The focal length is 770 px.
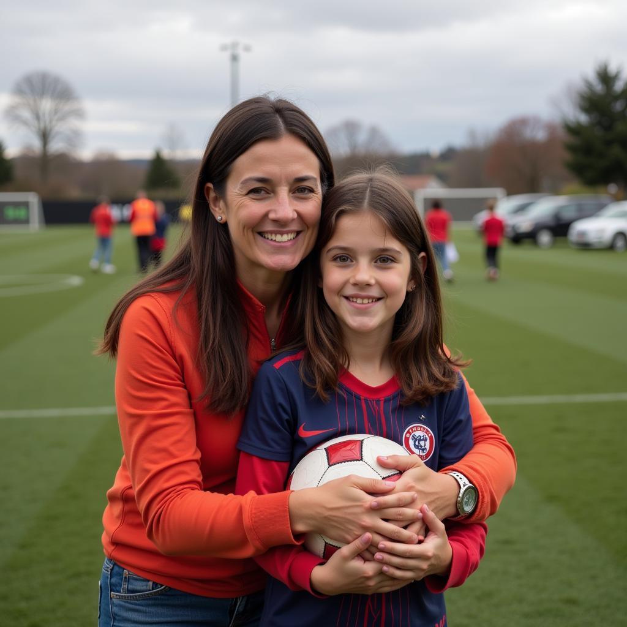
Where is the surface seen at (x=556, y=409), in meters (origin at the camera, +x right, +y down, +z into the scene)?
(2.39, 0.94, 7.57)

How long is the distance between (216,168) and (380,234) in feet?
1.68

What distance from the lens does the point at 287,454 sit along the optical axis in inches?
83.4

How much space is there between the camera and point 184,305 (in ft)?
7.04

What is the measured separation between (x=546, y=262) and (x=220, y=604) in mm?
24100

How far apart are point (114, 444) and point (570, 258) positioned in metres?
22.5

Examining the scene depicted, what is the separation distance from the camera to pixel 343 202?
228 centimetres

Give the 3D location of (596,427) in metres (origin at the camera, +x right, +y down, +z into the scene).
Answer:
(2.55, 1.03, 6.95)

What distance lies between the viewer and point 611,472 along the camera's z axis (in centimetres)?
584

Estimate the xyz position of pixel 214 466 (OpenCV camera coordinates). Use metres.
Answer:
(-0.27, 0.42, 2.12)

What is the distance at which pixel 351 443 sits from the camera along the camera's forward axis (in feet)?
6.94

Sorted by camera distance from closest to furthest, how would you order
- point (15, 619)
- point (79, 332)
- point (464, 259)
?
1. point (15, 619)
2. point (79, 332)
3. point (464, 259)

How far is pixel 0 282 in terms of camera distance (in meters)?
19.1

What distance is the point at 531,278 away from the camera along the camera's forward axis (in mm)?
20000

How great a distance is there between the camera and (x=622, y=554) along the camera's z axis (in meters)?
4.56

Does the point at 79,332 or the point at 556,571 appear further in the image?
the point at 79,332

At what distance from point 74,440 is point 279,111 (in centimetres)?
530

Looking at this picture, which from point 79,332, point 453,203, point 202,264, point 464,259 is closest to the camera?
point 202,264

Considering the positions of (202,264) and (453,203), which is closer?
(202,264)

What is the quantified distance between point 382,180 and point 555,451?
4.55 meters

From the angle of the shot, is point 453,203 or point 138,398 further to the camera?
point 453,203

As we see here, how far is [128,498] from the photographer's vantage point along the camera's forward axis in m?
2.19

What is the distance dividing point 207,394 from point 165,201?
207ft
